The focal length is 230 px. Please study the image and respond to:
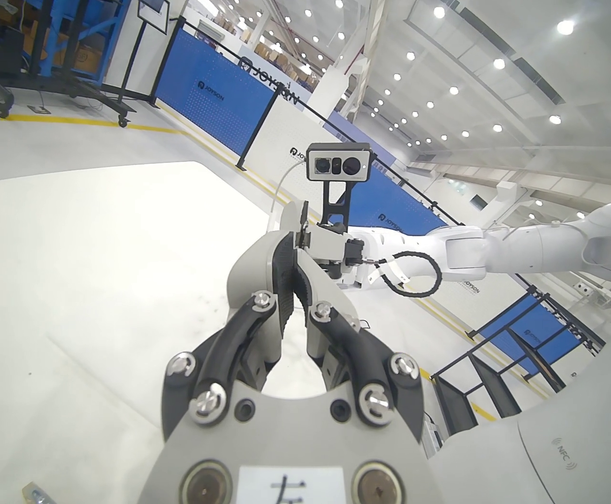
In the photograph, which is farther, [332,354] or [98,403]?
[98,403]

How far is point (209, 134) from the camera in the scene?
3007 mm

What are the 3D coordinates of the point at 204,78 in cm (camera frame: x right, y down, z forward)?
(-127.8, -219.4, 274.8)

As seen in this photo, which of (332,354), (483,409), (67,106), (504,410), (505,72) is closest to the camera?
(332,354)

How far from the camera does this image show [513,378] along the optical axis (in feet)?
10.79

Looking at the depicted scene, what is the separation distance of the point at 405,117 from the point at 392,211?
4.66m

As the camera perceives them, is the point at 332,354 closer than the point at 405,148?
Yes

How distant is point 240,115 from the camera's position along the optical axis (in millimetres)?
2852

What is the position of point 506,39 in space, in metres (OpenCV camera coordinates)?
(2.806, -2.958, 2.863)

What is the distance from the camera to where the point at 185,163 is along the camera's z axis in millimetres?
641

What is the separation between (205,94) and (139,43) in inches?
33.50

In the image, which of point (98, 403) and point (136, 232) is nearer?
point (98, 403)

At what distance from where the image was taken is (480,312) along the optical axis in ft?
11.74

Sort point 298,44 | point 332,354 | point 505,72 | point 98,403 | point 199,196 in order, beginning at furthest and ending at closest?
point 298,44 → point 505,72 → point 199,196 → point 98,403 → point 332,354

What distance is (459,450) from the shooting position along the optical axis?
1.141ft

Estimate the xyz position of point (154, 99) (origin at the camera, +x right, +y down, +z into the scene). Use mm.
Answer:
(-2048, -2078, 2919)

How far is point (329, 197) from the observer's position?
0.28 meters

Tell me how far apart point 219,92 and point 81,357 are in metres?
3.46

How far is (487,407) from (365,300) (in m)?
1.64

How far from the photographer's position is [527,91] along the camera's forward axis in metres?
3.53

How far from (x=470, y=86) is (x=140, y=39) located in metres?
5.38

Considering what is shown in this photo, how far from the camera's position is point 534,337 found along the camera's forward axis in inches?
130.18

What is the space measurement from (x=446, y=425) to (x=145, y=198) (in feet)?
7.30
